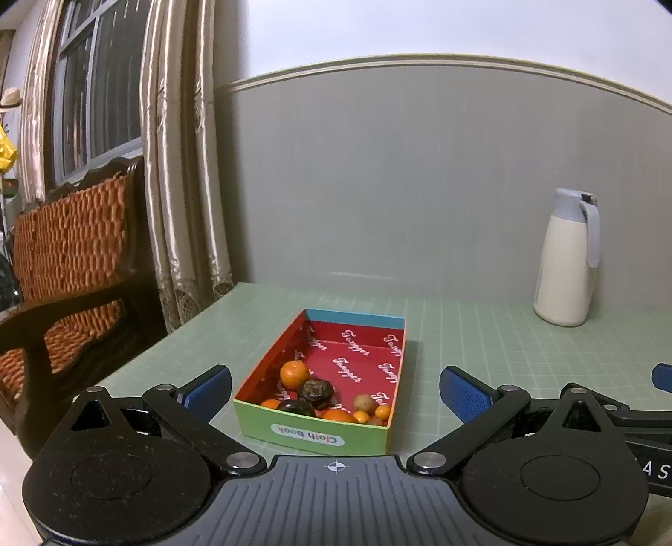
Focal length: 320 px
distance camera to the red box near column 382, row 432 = 27.1 cm
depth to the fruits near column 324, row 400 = 36.9 cm
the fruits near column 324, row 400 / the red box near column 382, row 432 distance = 11.4 cm
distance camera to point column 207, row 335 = 56.1 cm
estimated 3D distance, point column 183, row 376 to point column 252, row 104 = 68.4 cm
